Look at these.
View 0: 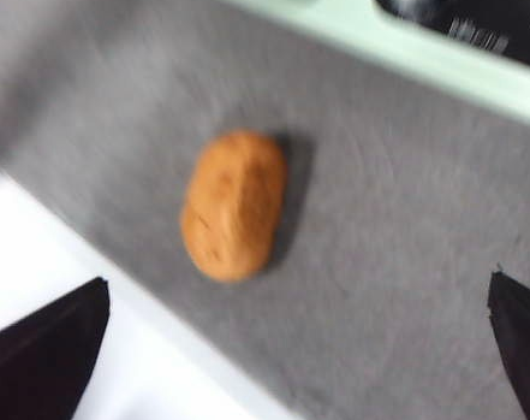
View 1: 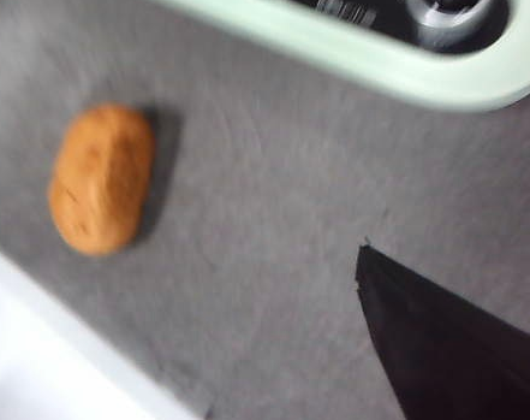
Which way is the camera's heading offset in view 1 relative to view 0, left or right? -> Right
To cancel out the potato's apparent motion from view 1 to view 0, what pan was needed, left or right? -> Right
